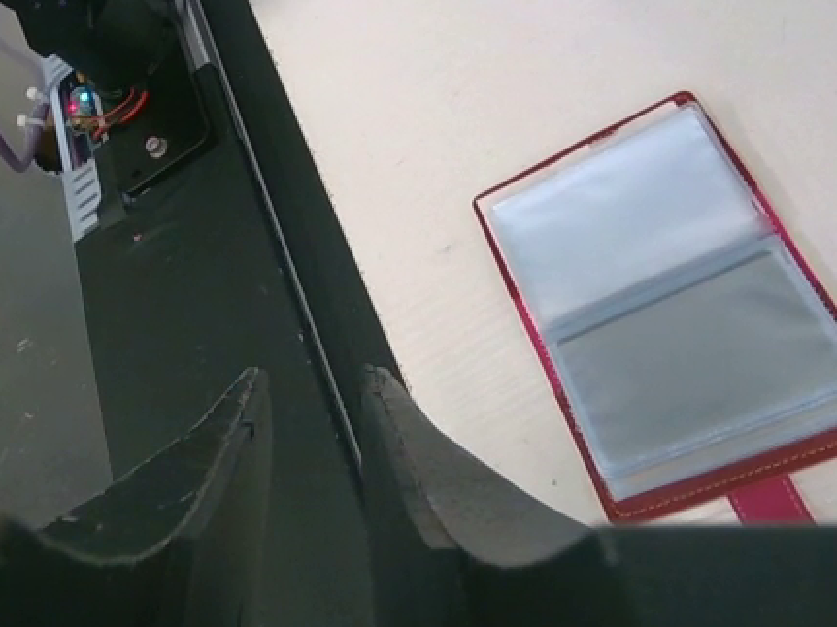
Operator: Is the card holder at <705, 369> on the left or right of the gripper as seen in the photo?
A: left
B: right
Robot: B
Operator: How far ahead, along the approach direction, is the card holder at <705, 369> from the gripper fingers?
A: 3 inches
B: 2 inches
Robot: A
